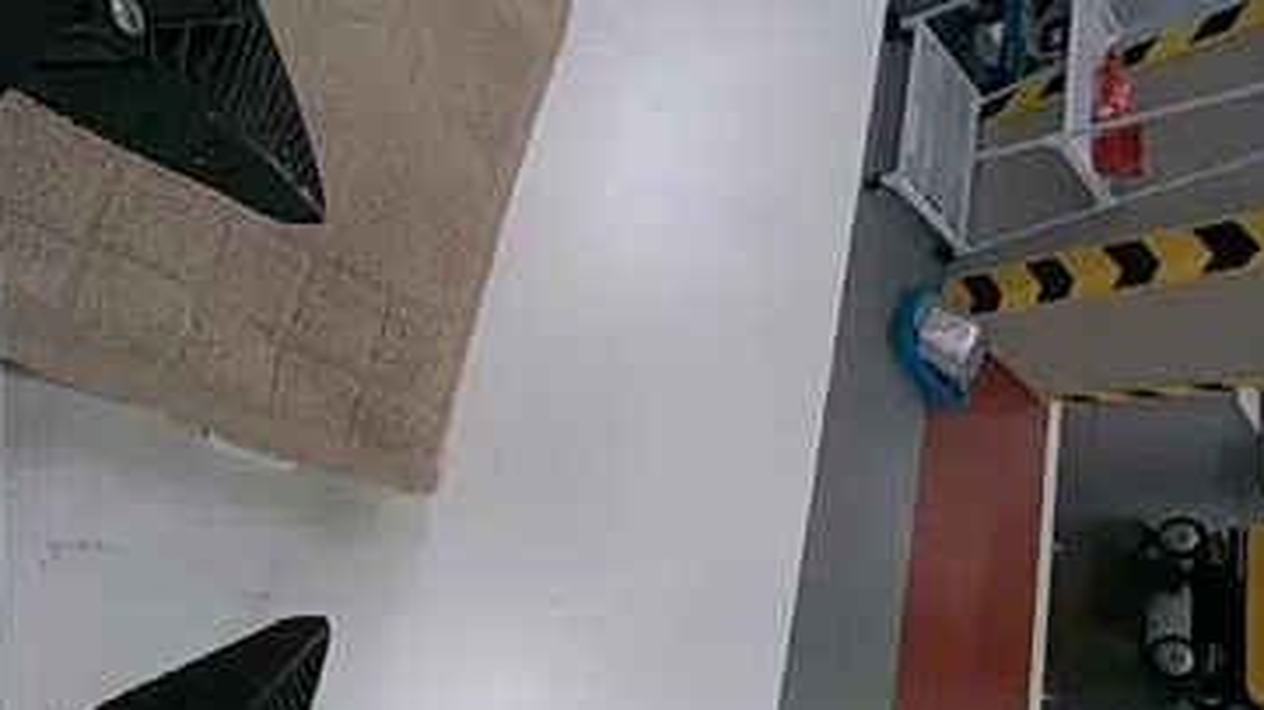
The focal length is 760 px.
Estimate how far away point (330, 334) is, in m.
0.253
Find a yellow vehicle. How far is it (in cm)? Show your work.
Position in the image: (1255, 592)
Edge pixels: (1251, 705), (1262, 531)
Size in the image = sqrt((1262 - 1251)^2 + (705 - 531)^2) = 174 px
Physical size: about 70.7 cm
Distance from the camera = focal length * physical size / size in the image = 760 * 70.7 / 174 = 308.8 cm
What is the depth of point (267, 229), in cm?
24.4
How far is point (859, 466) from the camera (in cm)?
189.8
